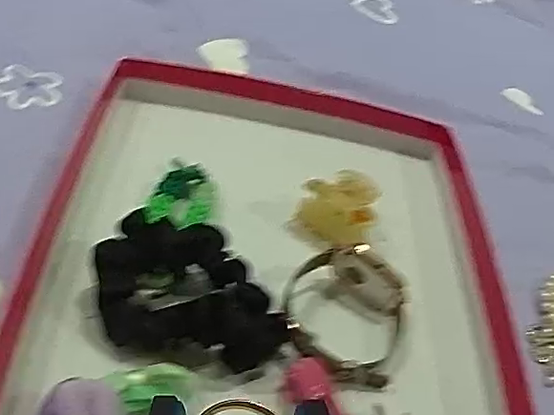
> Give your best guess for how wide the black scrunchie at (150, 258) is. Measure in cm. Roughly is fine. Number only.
7
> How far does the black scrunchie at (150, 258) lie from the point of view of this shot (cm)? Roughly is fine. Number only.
24
